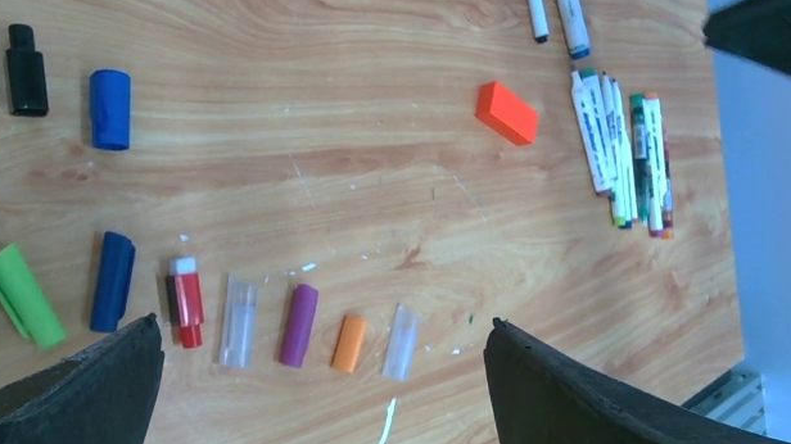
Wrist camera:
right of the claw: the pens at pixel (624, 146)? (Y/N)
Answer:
Y
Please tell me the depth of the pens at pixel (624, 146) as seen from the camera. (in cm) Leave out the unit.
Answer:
48.3
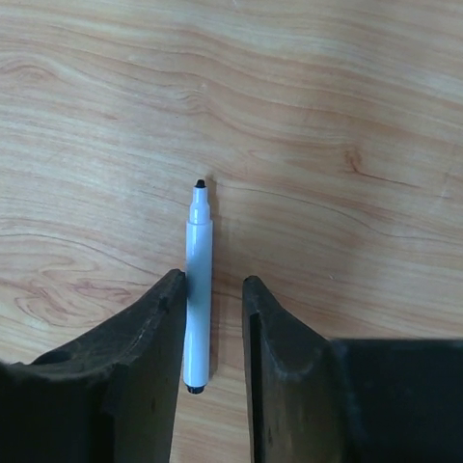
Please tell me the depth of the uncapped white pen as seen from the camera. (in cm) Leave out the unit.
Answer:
14.8
